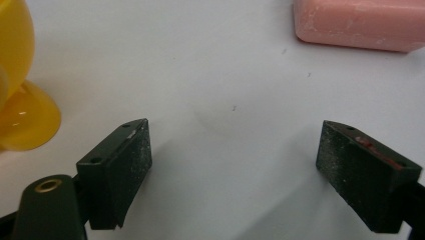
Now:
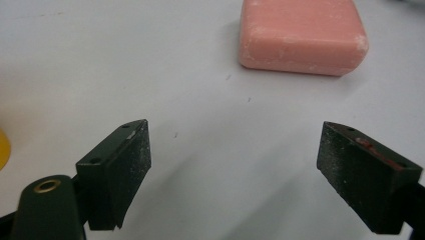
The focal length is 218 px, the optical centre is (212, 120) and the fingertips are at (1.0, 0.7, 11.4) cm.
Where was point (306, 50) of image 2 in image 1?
[379, 20]
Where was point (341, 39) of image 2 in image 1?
[422, 6]
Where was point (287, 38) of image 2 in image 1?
[360, 4]
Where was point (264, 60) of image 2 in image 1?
[327, 32]
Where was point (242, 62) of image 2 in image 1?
[299, 35]
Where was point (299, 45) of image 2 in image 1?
[372, 13]
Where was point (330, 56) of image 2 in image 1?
[405, 27]
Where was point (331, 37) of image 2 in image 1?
[410, 4]
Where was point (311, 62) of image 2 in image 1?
[380, 34]
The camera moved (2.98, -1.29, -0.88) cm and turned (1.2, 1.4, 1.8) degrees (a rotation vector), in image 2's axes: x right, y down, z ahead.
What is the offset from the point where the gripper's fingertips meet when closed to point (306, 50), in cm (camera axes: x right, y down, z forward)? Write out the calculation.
In image 1: (379, 20)
Lens distortion: small
Corrected for the turn = (379, 20) rotated by (-1.2, -1.4, -1.8) degrees = (366, 22)
Disparity in x = 366 - 306 = 60 px
Pixels from centre = 366 - 212 = 154 px
Depth = (focal length * move right - pixels from centre * move ahead) / disparity = (218 * 2.98 - 154 * (-0.88)) / 60 = (649.64 - (-135.52)) / 60 = 785.16 / 60 = 13.1 cm
Right of the camera = (x - centre x) * depth / focal length = (306 - 212) * 13.1 / 218 = 5.6 cm
Down from the camera = (y - centre y) * depth / focal length = (50 - 120) * 13.1 / 218 = -4.2 cm
Offset = (right, down, depth) - fingertips = (5.6, -4.2, 13.1) - (1.0, 0.7, 11.4) = (4.6, -4.9, 1.7) cm
Would the fingertips close on that exact spot? no
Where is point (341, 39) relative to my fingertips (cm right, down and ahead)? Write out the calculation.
In image 1: (422, 6)
Lens distortion: small
Corrected for the turn = (422, 6) rotated by (-1.2, -1.4, -1.8) degrees = (406, 8)
Disparity in x = 406 - 341 = 65 px
Pixels from centre = 406 - 212 = 194 px
Depth = (focal length * move right - pixels from centre * move ahead) / disparity = (218 * 2.98 - 194 * (-0.88)) / 65 = (649.64 - (-170.72)) / 65 = 820.36 / 65 = 12.6 cm
Right of the camera = (x - centre x) * depth / focal length = (341 - 212) * 12.6 / 218 = 7.5 cm
Down from the camera = (y - centre y) * depth / focal length = (39 - 120) * 12.6 / 218 = -4.7 cm
Offset = (right, down, depth) - fingertips = (7.5, -4.7, 12.6) - (1.0, 0.7, 11.4) = (6.5, -5.4, 1.2) cm
Would the fingertips close on that exact spot? no
